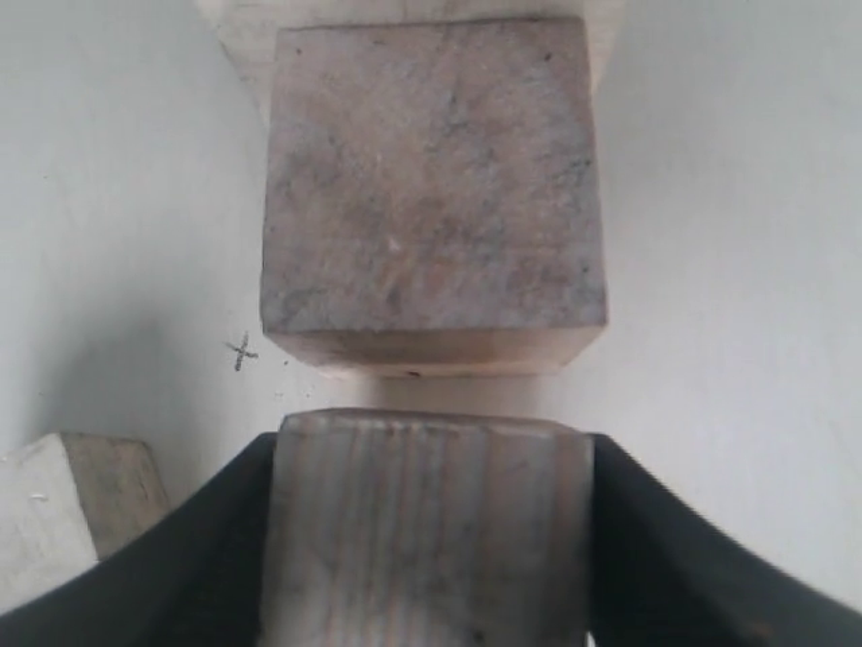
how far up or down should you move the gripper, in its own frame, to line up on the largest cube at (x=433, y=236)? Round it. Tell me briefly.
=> Go 4 centimeters up.
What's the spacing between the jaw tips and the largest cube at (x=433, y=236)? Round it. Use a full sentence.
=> The distance separating the largest cube at (x=433, y=236) from the fingertips is 4 centimeters.
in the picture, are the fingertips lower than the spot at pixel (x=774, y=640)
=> No.
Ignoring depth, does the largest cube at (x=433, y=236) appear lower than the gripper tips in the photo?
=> No.
